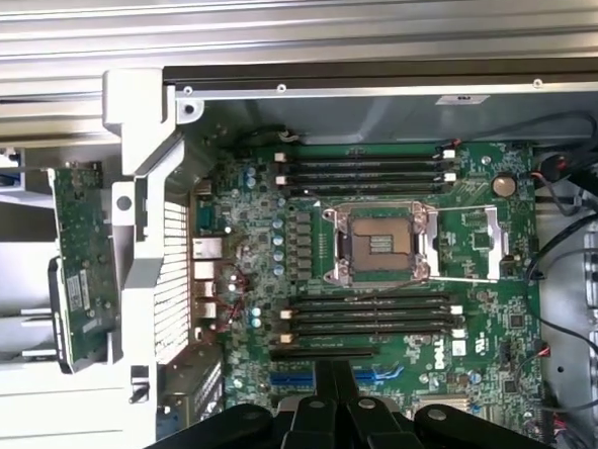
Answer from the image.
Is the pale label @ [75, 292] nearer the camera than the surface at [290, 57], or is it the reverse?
The pale label @ [75, 292] is closer to the camera.
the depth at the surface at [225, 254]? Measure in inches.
14.1 in from the camera.
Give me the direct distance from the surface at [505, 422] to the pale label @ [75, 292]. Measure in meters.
Close to 0.380 m.
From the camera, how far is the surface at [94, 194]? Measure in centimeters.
Estimated at 33.2 cm.
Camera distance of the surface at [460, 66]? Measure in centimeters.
Maybe 21.0 cm.
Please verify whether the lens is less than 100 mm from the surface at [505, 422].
No
